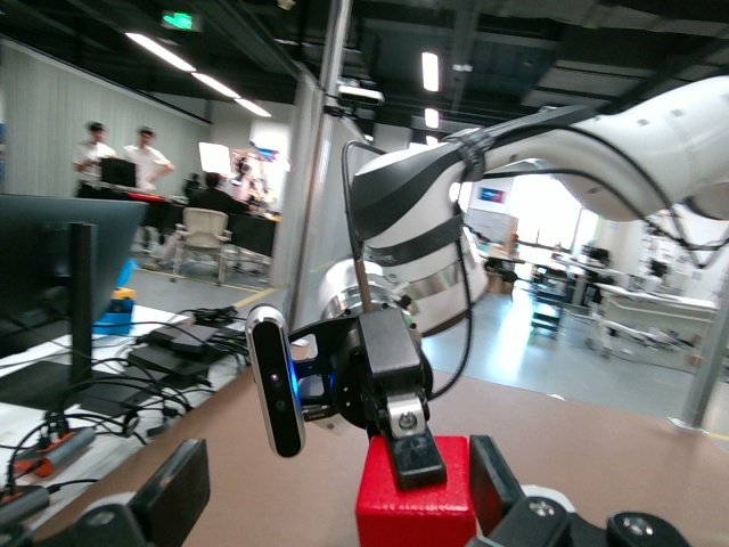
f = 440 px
[request] How far does the camera sit from the point at 98,393, in centimetres? Use a full sentence.
[reply] The camera is separated from the point at 98,393 by 85.2 cm.
[request] How distant is the red block @ 415,506 from the point at 108,321, in centimetres? Use a full sentence.
[reply] The distance from the point at 108,321 to the red block @ 415,506 is 124.3 cm.
[request] Of the point at 185,365 and the red block @ 415,506, which lies nearer to the camera? Use a full sentence.
[reply] In this photo, of the point at 185,365 and the red block @ 415,506, the one closer to the camera is the red block @ 415,506.
[request] Could you estimate how far the point at 108,321 is from the camera, in centimetres? Use a full sentence.
[reply] Relative to the camera, the point at 108,321 sits at a depth of 120.6 cm.
[request] What distance separates the point at 598,179 from the point at 670,158, in centimetres? Use a full sentence.
[reply] The point at 598,179 and the point at 670,158 are 6.9 cm apart.
[request] Please tell me whether the point at 43,282 or the point at 598,179 is farther from the camera. Use a full sentence.
[reply] Of the point at 43,282 and the point at 598,179, the camera is farther from the point at 43,282.
[request] How much distance separates the camera from the point at 197,372, in centimetres? Use a full sentence.
[reply] In camera coordinates, the point at 197,372 has a depth of 100.9 cm.
[request] From the camera, how far is the point at 670,158, in centimetres? Use a full sentence.
[reply] The point at 670,158 is at a depth of 43.1 cm.
